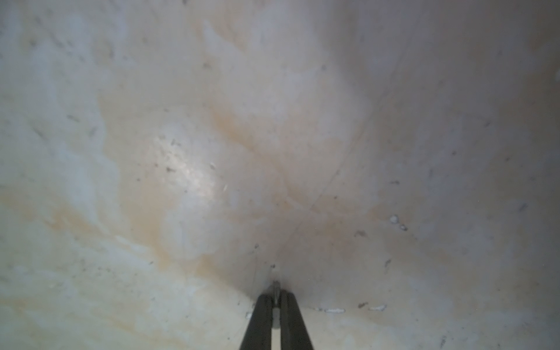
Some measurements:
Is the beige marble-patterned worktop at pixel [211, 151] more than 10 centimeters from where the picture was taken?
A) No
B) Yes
A
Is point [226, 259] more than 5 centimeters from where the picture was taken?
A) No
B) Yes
B
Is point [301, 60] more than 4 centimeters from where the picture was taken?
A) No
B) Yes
B
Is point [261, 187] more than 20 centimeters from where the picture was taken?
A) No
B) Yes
A
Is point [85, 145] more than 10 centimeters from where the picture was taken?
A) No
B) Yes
A
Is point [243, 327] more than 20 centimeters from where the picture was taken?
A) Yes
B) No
B
